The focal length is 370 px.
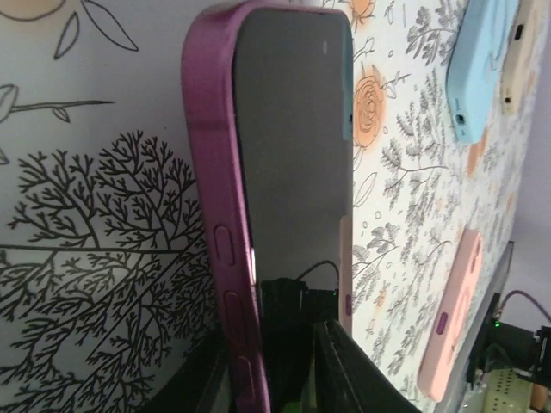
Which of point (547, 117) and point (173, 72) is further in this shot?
point (547, 117)

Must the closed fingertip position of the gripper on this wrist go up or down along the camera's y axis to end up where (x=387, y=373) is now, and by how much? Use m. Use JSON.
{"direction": "down", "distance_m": 0.067}

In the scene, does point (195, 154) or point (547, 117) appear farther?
point (547, 117)

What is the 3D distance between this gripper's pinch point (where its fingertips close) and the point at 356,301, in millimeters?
78

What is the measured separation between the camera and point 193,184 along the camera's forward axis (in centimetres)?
7.9

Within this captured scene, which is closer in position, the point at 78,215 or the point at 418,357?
the point at 78,215

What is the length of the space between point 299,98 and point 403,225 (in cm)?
14.4

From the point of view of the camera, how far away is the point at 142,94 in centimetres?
6.6

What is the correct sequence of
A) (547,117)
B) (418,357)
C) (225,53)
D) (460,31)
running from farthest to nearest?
(547,117)
(418,357)
(460,31)
(225,53)

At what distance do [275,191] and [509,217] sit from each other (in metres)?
0.74

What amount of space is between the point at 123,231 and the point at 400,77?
5.41 inches

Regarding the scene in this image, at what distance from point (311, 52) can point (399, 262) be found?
0.510ft

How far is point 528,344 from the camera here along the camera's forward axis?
1.863ft

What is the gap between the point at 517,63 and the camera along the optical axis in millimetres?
355

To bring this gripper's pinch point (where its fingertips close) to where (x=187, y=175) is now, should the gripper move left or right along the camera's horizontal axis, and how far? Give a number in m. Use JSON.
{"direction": "left", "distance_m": 0.020}

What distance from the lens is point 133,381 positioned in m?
0.08

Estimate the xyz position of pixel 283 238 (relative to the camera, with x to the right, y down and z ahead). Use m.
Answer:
(0.002, 0.006, 0.074)

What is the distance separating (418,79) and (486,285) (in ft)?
1.68

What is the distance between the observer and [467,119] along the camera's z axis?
233 millimetres

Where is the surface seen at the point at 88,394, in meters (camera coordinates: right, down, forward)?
(-0.035, 0.035, 0.068)

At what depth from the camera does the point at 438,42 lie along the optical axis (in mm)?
192

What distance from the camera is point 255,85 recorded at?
0.06 meters

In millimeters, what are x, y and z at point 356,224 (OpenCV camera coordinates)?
(33, 7, 150)

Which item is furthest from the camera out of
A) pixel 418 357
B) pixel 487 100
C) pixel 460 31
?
pixel 418 357

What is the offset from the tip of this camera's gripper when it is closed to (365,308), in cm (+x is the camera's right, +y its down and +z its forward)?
(4.1, 1.4, 8.0)

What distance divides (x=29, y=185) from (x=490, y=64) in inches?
10.66

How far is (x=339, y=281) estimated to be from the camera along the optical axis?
102 millimetres
